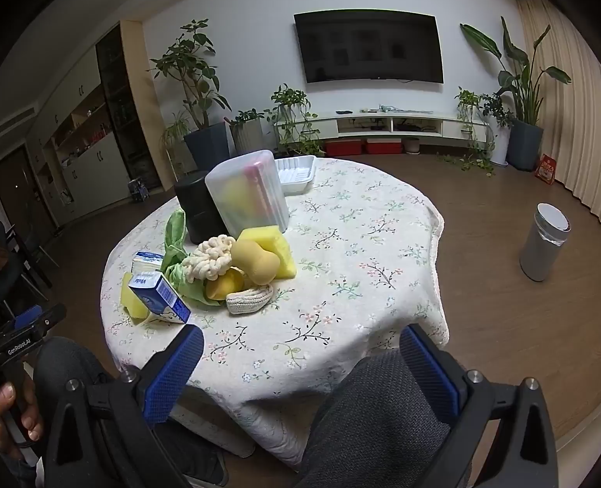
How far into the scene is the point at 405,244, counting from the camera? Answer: Approximately 319 mm.
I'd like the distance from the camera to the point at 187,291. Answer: Approximately 278 mm.
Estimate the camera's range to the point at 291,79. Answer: Approximately 1877 mm.
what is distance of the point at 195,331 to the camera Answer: Approximately 100 mm.
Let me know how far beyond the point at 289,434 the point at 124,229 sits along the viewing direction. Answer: Approximately 1566 mm.
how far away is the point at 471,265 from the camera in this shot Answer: Approximately 854 mm.
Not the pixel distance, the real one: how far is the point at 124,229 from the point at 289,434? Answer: Approximately 2341 mm.
